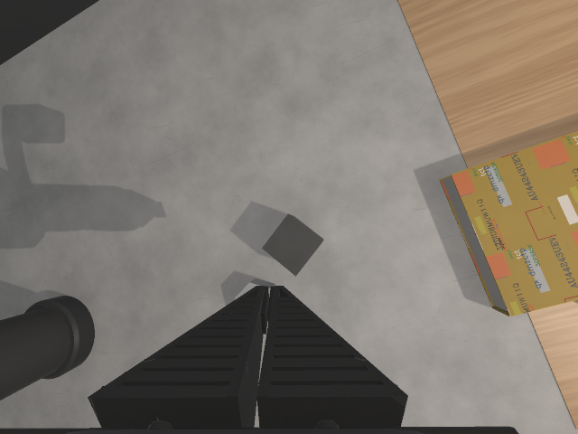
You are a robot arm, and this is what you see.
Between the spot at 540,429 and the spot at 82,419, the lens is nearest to the spot at 540,429.
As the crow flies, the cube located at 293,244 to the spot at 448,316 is 16 cm.
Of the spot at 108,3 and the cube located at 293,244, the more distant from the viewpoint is the spot at 108,3.
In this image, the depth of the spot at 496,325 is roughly 21 cm.
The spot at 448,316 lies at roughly 22 cm from the camera.
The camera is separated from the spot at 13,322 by 23 cm.
